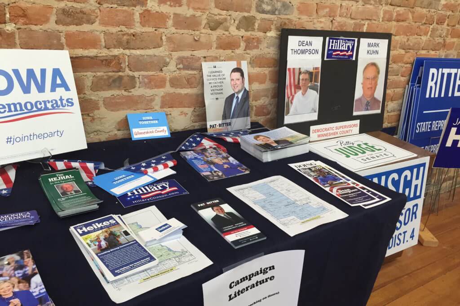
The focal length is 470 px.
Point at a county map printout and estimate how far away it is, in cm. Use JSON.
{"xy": [166, 256], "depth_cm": 107.0}
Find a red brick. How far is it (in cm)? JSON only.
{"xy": [133, 40], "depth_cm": 160.4}
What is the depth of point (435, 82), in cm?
231.3
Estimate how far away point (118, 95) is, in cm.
164.2
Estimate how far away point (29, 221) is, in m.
1.144
